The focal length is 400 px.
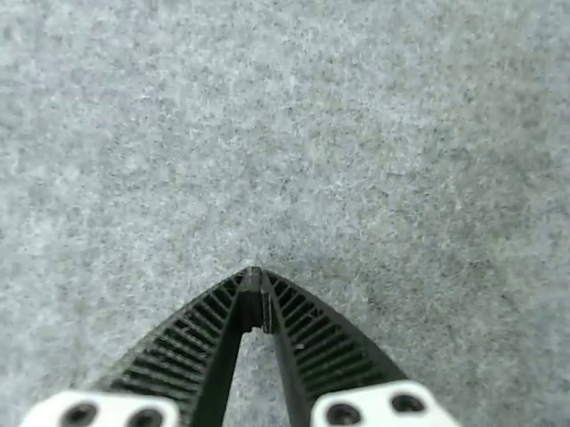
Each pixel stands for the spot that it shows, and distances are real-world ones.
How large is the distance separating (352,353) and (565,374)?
8.6cm

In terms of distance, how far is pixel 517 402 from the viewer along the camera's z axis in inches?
4.98

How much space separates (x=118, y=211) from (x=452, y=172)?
114mm

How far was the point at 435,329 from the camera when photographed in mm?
130

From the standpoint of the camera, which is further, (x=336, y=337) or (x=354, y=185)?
(x=354, y=185)

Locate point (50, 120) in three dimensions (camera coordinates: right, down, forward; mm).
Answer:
(-81, -32, 146)

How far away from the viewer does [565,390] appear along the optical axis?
126 mm

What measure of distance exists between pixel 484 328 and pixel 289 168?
0.265ft

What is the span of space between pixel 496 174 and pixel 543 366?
0.204 ft

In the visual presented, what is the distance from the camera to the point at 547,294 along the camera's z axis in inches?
5.11

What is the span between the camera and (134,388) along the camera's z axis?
81 mm

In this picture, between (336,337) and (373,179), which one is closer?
(336,337)

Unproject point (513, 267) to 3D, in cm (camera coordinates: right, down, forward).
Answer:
(7.6, 1.8, 13.1)

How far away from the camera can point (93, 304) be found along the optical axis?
0.14 meters

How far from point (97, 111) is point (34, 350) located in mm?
85

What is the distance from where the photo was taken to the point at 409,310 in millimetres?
131

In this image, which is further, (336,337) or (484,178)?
(484,178)

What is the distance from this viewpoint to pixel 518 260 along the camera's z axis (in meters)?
0.13

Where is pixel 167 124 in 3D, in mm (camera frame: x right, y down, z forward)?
(-38, -31, 143)

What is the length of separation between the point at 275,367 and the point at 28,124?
0.12 m

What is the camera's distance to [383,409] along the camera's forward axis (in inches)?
2.84
